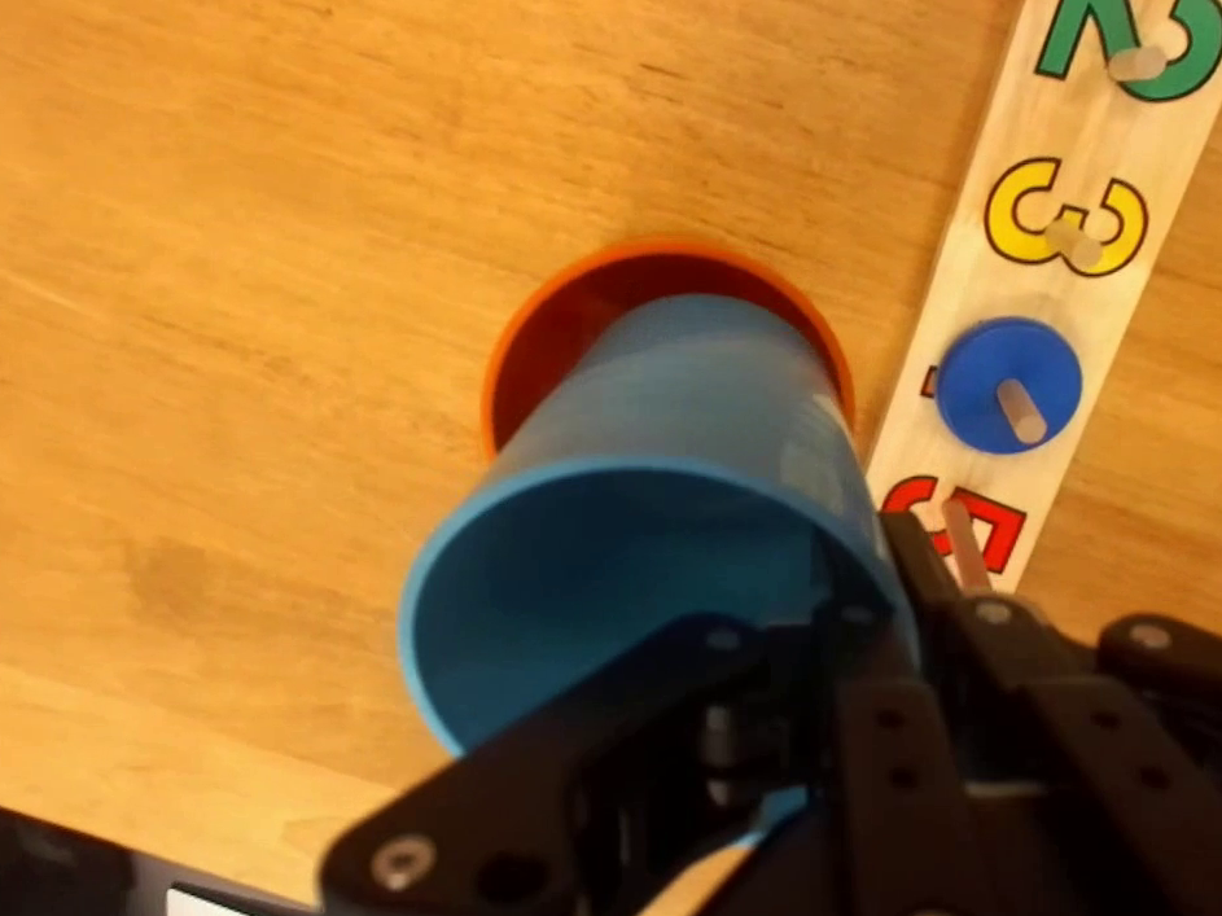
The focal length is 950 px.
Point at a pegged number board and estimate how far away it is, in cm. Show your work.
Position in the image: (1037, 296)
Edges: (950, 218), (1140, 298)
Size in the image = √((1140 - 950)² + (298 - 218)²) = 206 px
Physical size ≈ 5.6 cm
Depth = focal length × physical size / size in the image = 950 × 5.6 / 206 = 25.8 cm
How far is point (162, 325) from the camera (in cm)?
29.9
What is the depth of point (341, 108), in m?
0.268
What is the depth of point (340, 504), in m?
0.315
